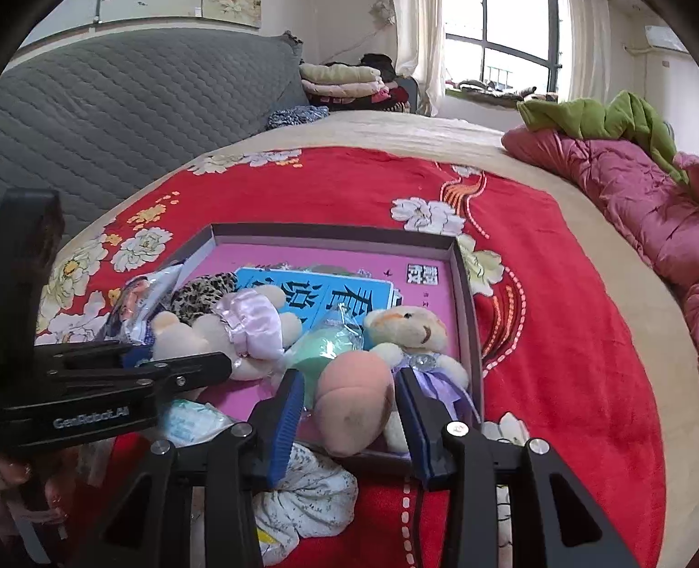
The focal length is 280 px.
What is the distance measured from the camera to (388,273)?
0.907ft

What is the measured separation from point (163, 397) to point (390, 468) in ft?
0.376

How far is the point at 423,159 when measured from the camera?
51.2 centimetres

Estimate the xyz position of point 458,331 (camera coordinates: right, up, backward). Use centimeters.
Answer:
(8.6, -3.7, -20.9)

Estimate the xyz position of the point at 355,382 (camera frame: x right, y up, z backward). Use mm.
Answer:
(2, -38, -104)

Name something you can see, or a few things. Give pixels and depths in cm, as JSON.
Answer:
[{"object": "box", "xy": [467, 303], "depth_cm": 20.3}, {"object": "purple dress", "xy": [438, 385], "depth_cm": 13.0}, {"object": "peach sponge", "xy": [357, 402], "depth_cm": 9.8}]

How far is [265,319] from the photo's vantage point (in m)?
0.179

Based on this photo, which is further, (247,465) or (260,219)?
(260,219)

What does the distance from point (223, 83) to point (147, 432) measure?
3.933 ft

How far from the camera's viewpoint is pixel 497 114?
80.48 inches

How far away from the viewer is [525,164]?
71.4 cm

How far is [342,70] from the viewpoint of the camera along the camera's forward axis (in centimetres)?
139.9

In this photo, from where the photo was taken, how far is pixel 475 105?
2065 millimetres

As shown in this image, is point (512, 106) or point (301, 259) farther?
point (512, 106)

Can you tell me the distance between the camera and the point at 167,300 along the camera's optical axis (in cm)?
20.2

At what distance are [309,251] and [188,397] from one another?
0.211 meters

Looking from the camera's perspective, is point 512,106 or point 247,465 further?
point 512,106

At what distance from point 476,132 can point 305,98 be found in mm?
1077
